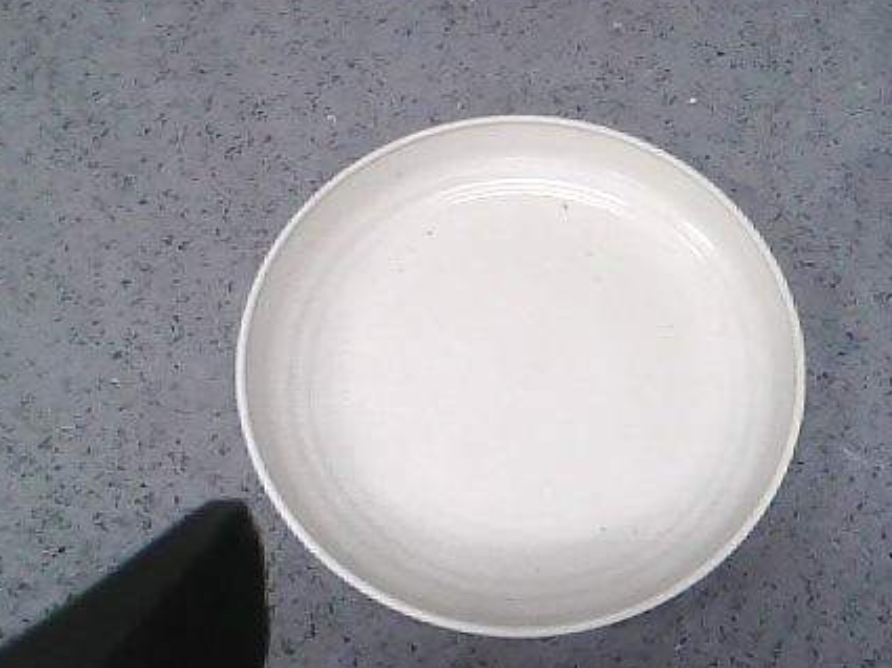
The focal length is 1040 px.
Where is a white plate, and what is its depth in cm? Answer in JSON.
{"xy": [523, 356], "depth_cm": 37.5}
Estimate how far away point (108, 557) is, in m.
0.341
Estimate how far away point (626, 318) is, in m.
0.385
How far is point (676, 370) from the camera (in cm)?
37.6
